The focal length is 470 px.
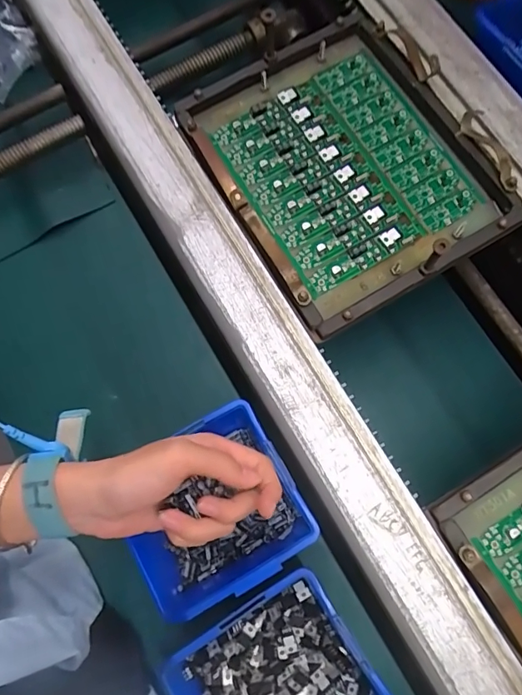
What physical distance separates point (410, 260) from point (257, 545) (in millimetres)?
253

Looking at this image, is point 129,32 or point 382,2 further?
point 129,32

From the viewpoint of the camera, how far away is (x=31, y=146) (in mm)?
470

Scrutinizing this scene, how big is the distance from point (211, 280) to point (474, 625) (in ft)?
0.895

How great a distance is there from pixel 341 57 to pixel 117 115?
7.33 inches

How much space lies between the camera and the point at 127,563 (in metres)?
0.390

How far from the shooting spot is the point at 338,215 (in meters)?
0.353

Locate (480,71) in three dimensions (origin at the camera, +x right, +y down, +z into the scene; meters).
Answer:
(0.169, -0.212, 0.366)

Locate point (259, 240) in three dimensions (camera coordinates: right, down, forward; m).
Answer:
(-0.001, -0.077, 0.341)

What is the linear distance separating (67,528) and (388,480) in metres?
0.198

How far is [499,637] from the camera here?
0.882ft

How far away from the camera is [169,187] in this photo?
1.152 ft

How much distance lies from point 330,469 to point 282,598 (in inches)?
5.36

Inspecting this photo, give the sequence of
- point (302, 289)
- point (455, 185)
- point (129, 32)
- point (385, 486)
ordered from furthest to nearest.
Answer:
point (129, 32), point (455, 185), point (302, 289), point (385, 486)

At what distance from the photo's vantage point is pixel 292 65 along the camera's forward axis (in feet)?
1.283

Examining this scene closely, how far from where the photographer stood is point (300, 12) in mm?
479

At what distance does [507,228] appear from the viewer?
333 mm

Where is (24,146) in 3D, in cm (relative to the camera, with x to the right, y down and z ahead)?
(-22.9, -19.4, 46.7)

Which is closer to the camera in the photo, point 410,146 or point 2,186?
point 410,146

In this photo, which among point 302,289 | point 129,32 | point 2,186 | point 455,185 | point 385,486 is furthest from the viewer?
point 129,32

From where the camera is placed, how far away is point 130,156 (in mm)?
361

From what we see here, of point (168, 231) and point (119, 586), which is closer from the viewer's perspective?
point (168, 231)

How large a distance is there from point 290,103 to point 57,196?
0.830 feet
